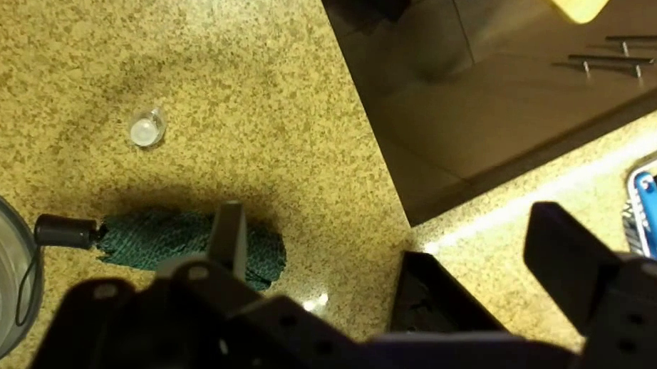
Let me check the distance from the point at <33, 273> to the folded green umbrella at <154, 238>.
Approximately 150 millimetres.
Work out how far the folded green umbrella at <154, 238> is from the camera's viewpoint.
Roughly 556 millimetres from the viewpoint.
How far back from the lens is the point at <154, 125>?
About 499 millimetres.
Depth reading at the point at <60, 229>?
551 millimetres, roughly.
